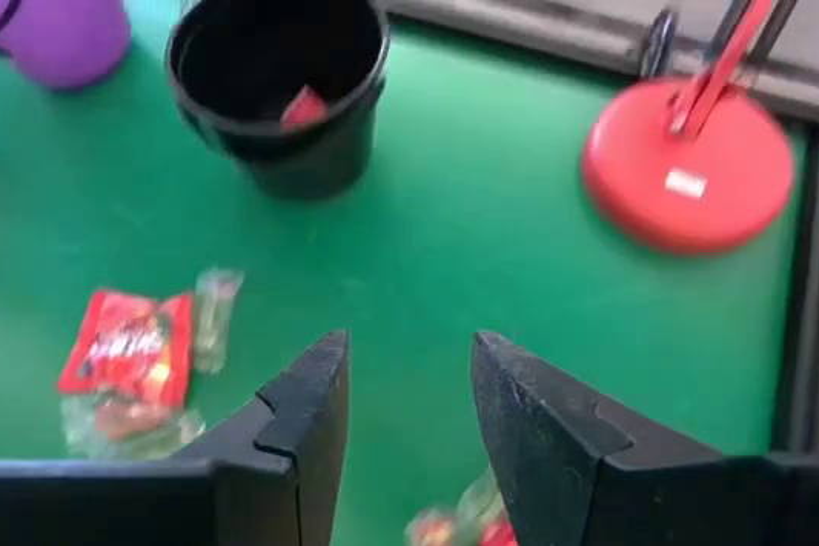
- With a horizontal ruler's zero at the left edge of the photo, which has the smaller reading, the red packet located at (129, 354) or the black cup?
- the red packet
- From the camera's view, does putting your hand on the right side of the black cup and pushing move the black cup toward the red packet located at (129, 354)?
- yes
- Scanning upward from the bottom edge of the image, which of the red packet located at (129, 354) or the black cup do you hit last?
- the black cup
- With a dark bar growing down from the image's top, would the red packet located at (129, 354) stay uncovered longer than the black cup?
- yes
